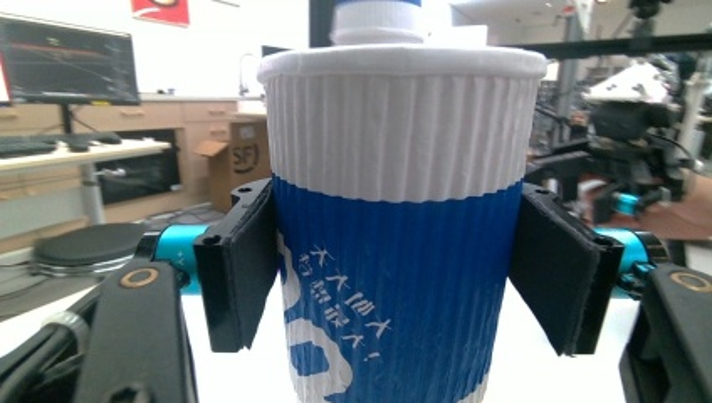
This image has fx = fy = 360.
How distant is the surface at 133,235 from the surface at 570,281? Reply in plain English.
The actual distance between the surface at 570,281 and the surface at 133,235 is close to 49.6 inches.

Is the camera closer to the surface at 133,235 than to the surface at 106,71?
Yes.

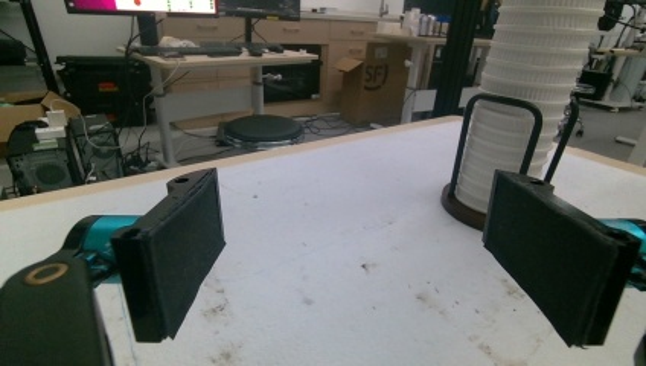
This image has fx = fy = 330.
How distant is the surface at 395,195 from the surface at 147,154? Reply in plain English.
The actual distance between the surface at 147,154 and the surface at 395,195 is close to 71.9 inches.

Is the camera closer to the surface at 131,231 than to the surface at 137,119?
Yes.

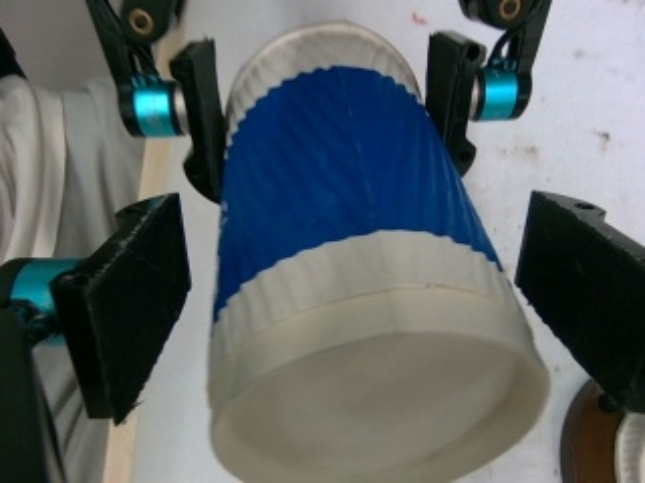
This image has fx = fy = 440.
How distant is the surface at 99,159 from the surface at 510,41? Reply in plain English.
The actual distance between the surface at 510,41 and the surface at 99,159 is close to 11.8 inches.

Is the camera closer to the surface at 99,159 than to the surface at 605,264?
No.

